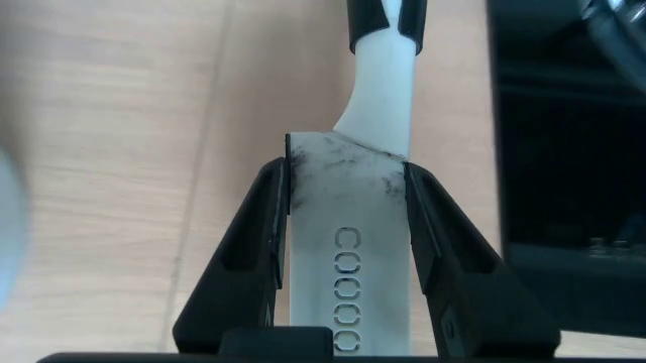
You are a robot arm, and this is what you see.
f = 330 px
Prompt: Is pixel x=91, y=108 set back farther from the camera than pixel x=66, y=299?
Response: Yes

Prompt: which is deeper pixel x=76, y=344 or pixel x=59, y=26
Response: Pixel x=59, y=26

Prompt: Depth to pixel x=337, y=52, please.
Response: ~26.2 cm

